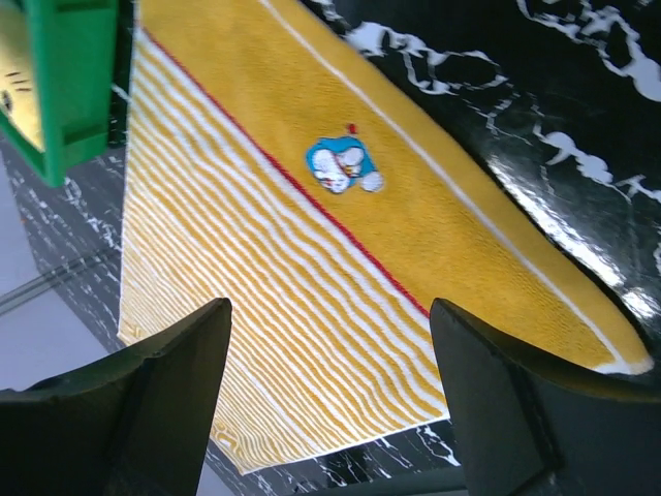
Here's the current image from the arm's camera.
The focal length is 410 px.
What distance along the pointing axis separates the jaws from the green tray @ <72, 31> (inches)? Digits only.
8.0
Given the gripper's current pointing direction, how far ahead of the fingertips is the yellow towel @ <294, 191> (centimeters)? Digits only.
11.6
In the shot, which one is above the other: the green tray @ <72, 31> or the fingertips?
the green tray @ <72, 31>
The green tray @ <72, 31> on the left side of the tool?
yep
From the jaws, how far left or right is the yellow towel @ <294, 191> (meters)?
0.023 left
